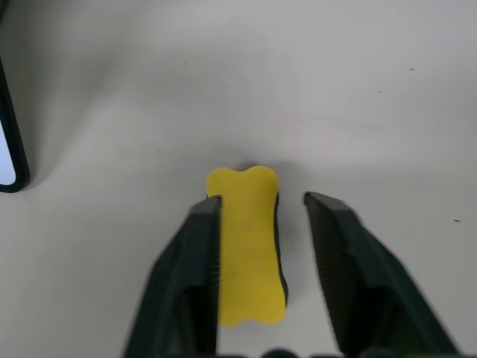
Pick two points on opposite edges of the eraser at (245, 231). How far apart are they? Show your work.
Real span ≈ 5.8 cm
Opposite edges: (241, 171), (252, 320)
Apparent span = √((252 - 241)² + (320 - 171)²) = 149 px
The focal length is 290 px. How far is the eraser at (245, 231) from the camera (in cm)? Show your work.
Depth = focal length · real span / apparent span = 290 · 5.8 / 149 = 11.3 cm
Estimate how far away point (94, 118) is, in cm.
15.2
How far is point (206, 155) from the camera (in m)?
0.145
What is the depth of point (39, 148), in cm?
15.0
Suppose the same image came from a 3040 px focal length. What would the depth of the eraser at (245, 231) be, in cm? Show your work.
Depth = focal length · real span / apparent span = 3040 · 5.8 / 149 = 118.3 cm
